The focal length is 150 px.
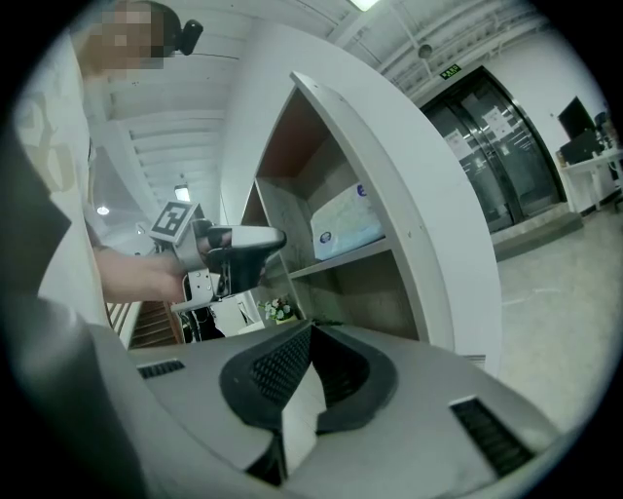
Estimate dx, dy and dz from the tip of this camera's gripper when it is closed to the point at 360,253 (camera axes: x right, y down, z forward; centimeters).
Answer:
(6.4, -4.5, 5.9)

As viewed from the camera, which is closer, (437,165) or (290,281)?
(437,165)

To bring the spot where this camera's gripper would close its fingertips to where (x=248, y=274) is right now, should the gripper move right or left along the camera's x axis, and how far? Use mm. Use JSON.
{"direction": "left", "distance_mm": 93}

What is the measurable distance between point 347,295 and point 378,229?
0.891 ft

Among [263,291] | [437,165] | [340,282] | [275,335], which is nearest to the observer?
[275,335]

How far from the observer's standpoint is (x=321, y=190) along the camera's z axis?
1.207ft

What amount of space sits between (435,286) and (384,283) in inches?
5.12

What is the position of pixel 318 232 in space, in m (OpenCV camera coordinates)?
(0.012, -0.025, 0.251)

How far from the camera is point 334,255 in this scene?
0.226 m

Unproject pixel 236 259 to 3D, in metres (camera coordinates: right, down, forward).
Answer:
(-0.114, 0.020, 0.206)

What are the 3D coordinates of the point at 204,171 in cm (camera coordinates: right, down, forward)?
(-167.5, -118.7, 185.0)

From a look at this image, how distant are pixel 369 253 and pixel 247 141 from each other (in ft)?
3.165

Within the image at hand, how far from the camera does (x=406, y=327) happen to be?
264mm

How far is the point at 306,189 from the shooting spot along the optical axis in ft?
1.355

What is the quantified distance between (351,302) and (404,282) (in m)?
0.276

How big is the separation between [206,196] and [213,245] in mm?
2927

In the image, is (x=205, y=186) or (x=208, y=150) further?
(x=205, y=186)

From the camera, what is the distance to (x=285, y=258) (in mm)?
339

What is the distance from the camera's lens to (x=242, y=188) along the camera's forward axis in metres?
0.972

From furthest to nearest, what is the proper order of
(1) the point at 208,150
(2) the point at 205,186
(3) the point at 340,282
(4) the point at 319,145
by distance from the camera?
(2) the point at 205,186 > (1) the point at 208,150 > (3) the point at 340,282 > (4) the point at 319,145

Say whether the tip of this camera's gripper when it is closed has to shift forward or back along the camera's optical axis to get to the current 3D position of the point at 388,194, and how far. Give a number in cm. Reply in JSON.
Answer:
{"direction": "forward", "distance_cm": 3.9}

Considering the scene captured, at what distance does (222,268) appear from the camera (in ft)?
0.661

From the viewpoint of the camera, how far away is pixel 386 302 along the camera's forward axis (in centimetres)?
29.4

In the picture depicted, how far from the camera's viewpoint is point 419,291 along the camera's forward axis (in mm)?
122

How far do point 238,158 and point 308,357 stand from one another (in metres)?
1.204

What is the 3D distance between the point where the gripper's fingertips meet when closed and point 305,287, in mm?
243

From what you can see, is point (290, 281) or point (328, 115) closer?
point (328, 115)
